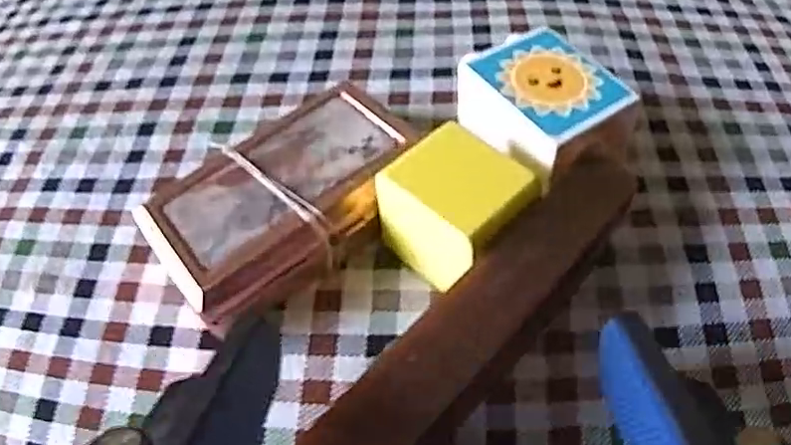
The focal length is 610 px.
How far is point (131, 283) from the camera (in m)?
0.146
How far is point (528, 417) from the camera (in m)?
0.126
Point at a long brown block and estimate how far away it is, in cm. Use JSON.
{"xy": [466, 315], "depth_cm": 11.7}
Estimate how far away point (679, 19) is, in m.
0.232
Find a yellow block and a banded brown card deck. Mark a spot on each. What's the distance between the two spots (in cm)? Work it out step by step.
Yellow block: at (456, 200), depth ≈ 13.1 cm
Banded brown card deck: at (277, 200), depth ≈ 14.4 cm
Gap in the image plane ≈ 4.3 cm
Depth gap = 14.4 - 13.1 = 1.3 cm
Distance = √(gap in the image plane² + depth gap²) = √(4.3² + 1.3²) = 4.5 cm
